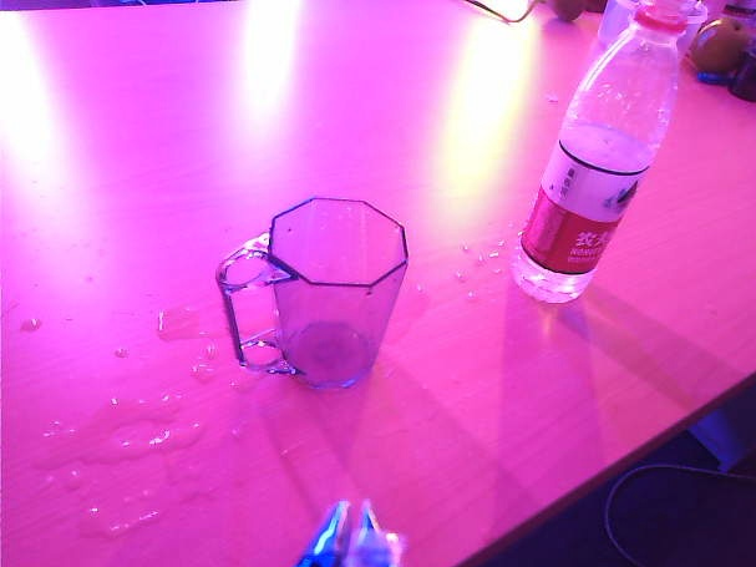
The TCP must translate sideways to align with the shallow puddle at (x=118, y=441), by 15.8 cm left.
The forward offset of the shallow puddle at (x=118, y=441) from the gripper's fingertips along the gripper's pointing direction is 17.8 cm.
